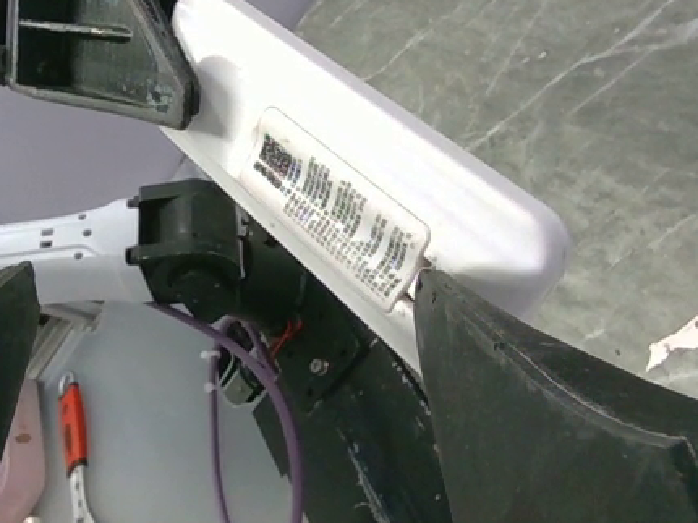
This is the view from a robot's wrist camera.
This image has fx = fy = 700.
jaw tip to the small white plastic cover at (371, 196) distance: 4.0cm.
